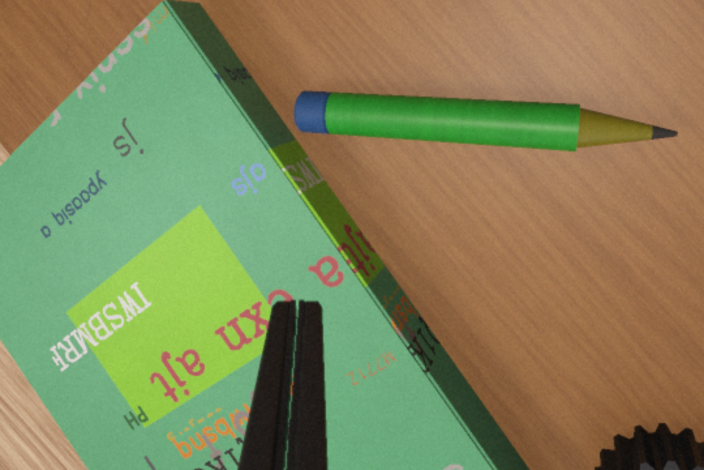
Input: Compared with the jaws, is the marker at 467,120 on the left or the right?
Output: Right.
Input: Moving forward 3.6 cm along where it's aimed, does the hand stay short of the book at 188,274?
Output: Yes.
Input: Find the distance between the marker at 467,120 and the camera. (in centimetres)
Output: 18.9 cm.
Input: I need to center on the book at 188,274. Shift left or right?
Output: Left.
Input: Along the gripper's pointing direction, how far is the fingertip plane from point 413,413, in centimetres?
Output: 2.7 cm.
